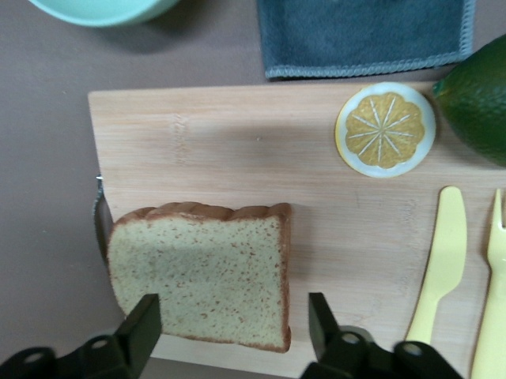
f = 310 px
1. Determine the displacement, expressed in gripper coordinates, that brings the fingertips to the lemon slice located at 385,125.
9.2cm to the right / 9.6cm up / 3.4cm forward
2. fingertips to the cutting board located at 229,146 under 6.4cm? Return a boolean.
False
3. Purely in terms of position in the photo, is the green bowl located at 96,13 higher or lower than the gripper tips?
Higher
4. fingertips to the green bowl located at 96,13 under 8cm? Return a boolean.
False
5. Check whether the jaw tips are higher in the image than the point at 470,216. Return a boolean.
False
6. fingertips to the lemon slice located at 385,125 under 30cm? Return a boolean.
True
